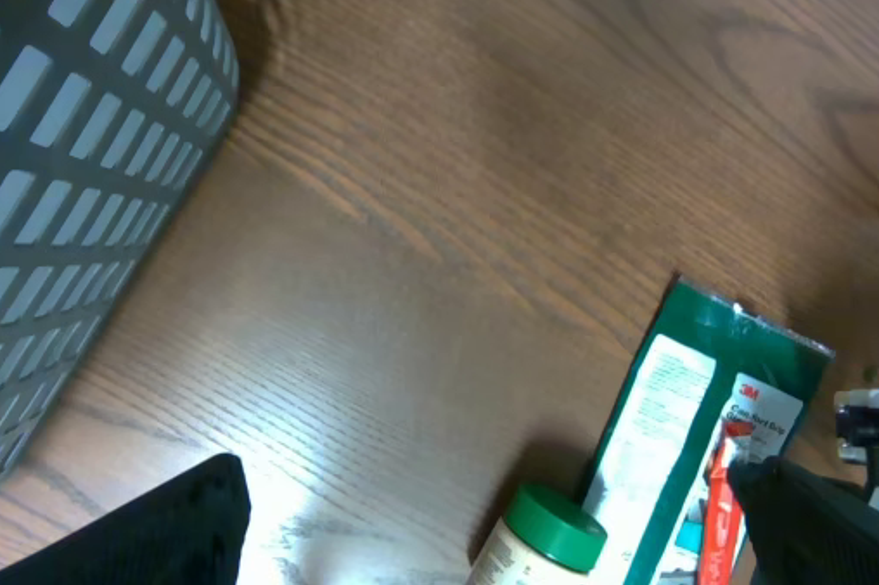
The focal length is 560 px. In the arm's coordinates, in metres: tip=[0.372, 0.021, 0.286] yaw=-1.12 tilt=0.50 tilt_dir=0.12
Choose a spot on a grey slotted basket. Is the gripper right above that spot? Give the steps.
Grey slotted basket: at (87, 68)
Spot straight below the gripper: (416, 343)
Gap right in the image ≈ -0.119 m
Gap up in the image ≈ 0.108 m
Image right, in the arm's axes = (cos(yaw), sin(yaw)) = (cos(-1.12), sin(-1.12)) = (0.436, -0.900)
Image up, in the arm's axes = (-sin(yaw), cos(yaw)) = (0.900, 0.436)
Move = gap right × image right + gap up × image up = -0.119 × (0.436, -0.900) + 0.108 × (0.900, 0.436) = (0.045, 0.154) m
Target = tip + move = (0.372, 0.021) + (0.045, 0.154) = (0.417, 0.175) m
Length of the move = √(0.045² + 0.154²) = 0.160 m
Lined up (within 0.02 m)? 0.160 ≥ 0.02, so no
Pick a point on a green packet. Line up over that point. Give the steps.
Green packet: at (722, 366)
Spot straight below the gripper: (416, 343)
Gap right in the image ≈ 0.221 m
Gap up in the image ≈ -0.016 m
Image right, in the arm's axes = (cos(yaw), sin(yaw)) = (cos(-1.12), sin(-1.12)) = (0.436, -0.900)
Image up, in the arm's axes = (-sin(yaw), cos(yaw)) = (0.900, 0.436)
Move = gap right × image right + gap up × image up = 0.221 × (0.436, -0.900) + (-0.016) × (0.900, 0.436) = (0.082, -0.206) m
Target = tip + move = (0.372, 0.021) + (0.082, -0.206) = (0.454, -0.185) m
Length of the move = √(0.082² + (-0.206)²) = 0.222 m
Lined up to begin with (within 0.02 m)? 0.222 ≥ 0.02, so no
